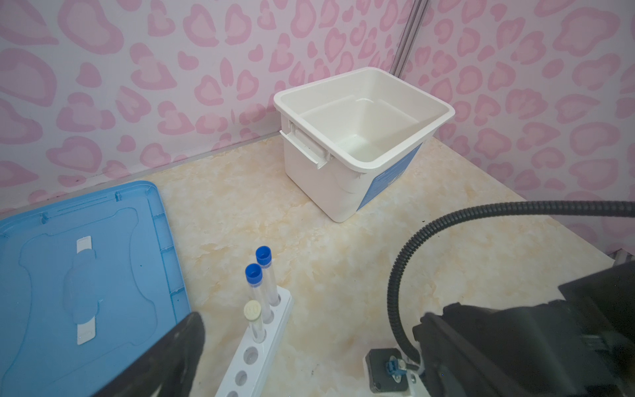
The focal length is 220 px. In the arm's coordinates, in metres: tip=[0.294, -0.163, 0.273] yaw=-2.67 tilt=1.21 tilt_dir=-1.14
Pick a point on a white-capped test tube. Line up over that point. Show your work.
White-capped test tube: pixel (252, 310)
Where the gripper would land: (282, 388)
Error right in the picture ≈ -0.035 m
Error up in the picture ≈ 0.038 m
Picture right, in the arm's axes = (cos(yaw), sin(yaw)) = (cos(-2.67), sin(-2.67)) = (-0.891, -0.454)
Picture up, in the arm's axes = (-sin(yaw), cos(yaw)) = (0.454, -0.891)
Move = error right × picture right + error up × picture up = -0.035 × (-0.891, -0.454) + 0.038 × (0.454, -0.891) = (0.048, -0.018) m
Goal = tip + move = (0.294, -0.163) + (0.048, -0.018) = (0.342, -0.181) m
Length of the move = √(0.048² + (-0.018)²) = 0.051 m
Lined up to begin with (within 0.02 m)? 0.051 ≥ 0.02, so no
